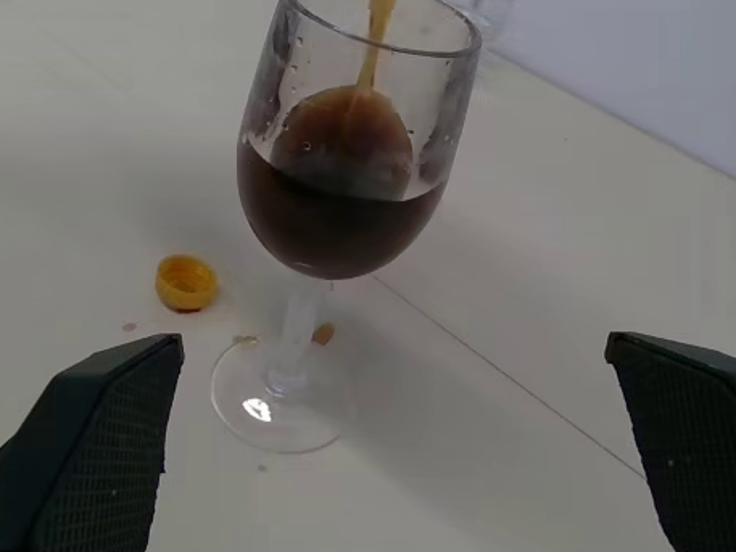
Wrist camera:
Camera-to-point at column 126, row 441 range? Tell me briefly. -> About 0.076 meters from the camera.
Camera-to-point at column 416, row 499 range? Tell me briefly. -> About 0.263 meters from the camera.
Camera-to-point at column 376, row 229 range? Tell me briefly. -> About 0.192 meters from the camera.
Camera-to-point at column 277, row 247 range? Tell me briefly. -> About 0.201 meters from the camera.
Camera-to-point at column 49, row 195 range? Tell me briefly. -> About 0.345 meters from the camera.
Camera-to-point at column 174, row 324 range? Tell me briefly. -> About 0.302 meters from the camera.
Depth reading at the point at column 163, row 325? Tell me briefly. -> Approximately 0.300 meters.
